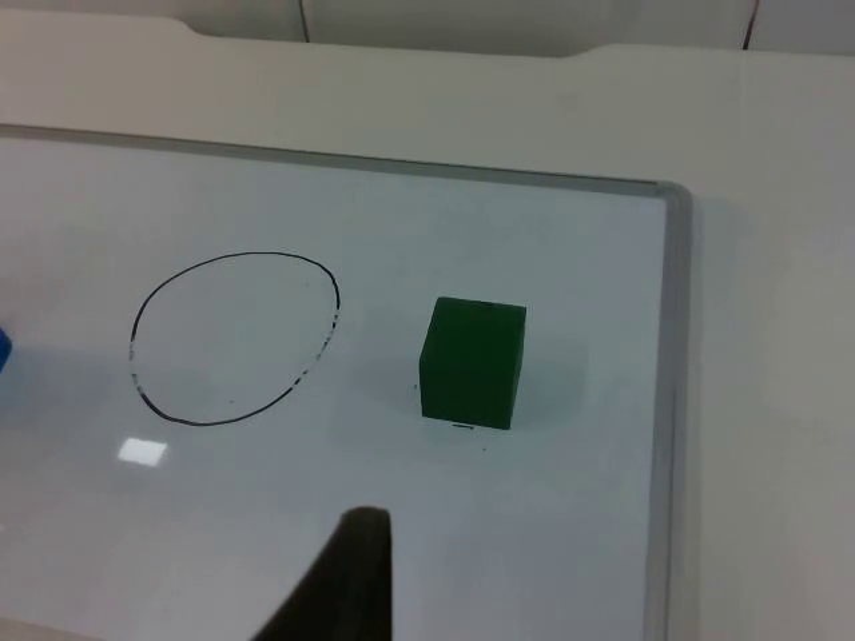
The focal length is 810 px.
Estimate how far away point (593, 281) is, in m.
0.512
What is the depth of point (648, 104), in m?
0.640
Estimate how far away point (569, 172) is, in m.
0.588
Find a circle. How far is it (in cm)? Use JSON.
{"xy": [242, 323], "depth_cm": 50.5}
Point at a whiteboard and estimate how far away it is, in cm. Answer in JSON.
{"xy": [174, 521], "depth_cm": 41.7}
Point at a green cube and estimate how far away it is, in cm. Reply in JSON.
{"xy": [470, 361], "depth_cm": 40.9}
